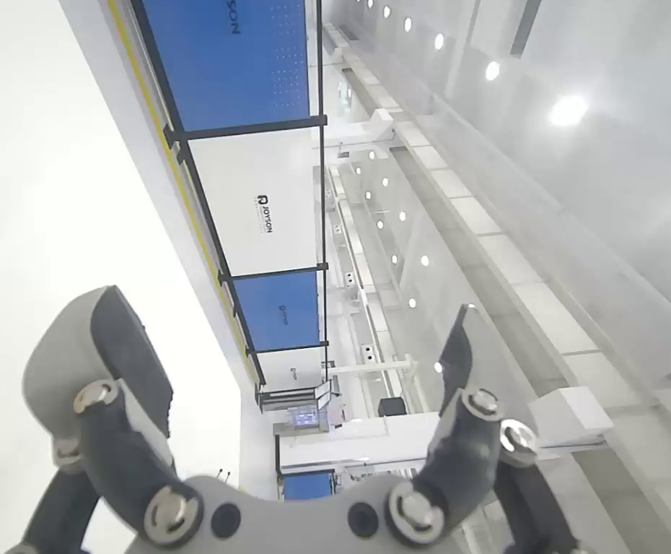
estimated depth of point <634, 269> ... 316 cm
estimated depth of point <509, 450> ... 8 cm
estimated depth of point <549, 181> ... 366 cm
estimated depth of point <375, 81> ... 587 cm
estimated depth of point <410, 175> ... 562 cm
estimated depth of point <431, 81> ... 497 cm
